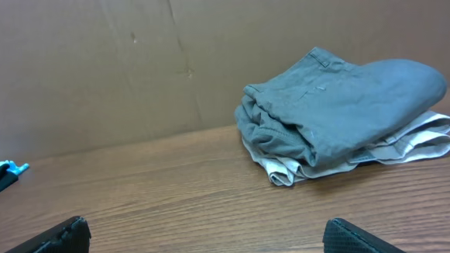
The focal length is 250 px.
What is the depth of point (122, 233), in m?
0.374
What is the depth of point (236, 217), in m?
0.352
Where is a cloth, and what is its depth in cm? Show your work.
Location: (312, 115)
Endpoints: (254, 146), (407, 60)
Span in pixels = sqrt((407 - 254)^2 + (146 - 60)^2) = 176 px
Physical span: about 28.2 cm
Depth = focal length * physical span / span in pixels = 250 * 28.2 / 176 = 40.1 cm
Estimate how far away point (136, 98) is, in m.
0.636
